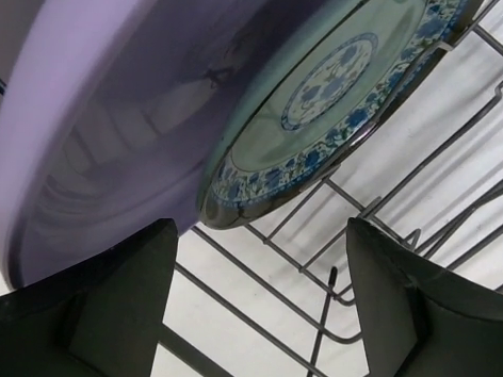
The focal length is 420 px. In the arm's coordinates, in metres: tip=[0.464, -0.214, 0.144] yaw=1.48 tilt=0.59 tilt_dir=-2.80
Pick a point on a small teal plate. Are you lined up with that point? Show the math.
Small teal plate: at (358, 58)
Where the gripper would land: (302, 162)
Offset right in the image ≈ 0.027 m
Offset up in the image ≈ 0.054 m
Image right, in the arm's axes = (cos(yaw), sin(yaw)) = (cos(1.48), sin(1.48)) = (0.091, 0.996)
Image up, in the arm's axes = (-sin(yaw), cos(yaw)) = (-0.996, 0.091)
Move = offset right × image right + offset up × image up = 0.027 × (0.091, 0.996) + 0.054 × (-0.996, 0.091) = (-0.051, 0.032) m
Goal = tip + move = (0.464, -0.214) + (-0.051, 0.032) = (0.413, -0.182) m
Length of the move = √((-0.051)² + 0.032²) = 0.060 m
Lined up (within 0.02 m)? 0.060 ≥ 0.02, so no
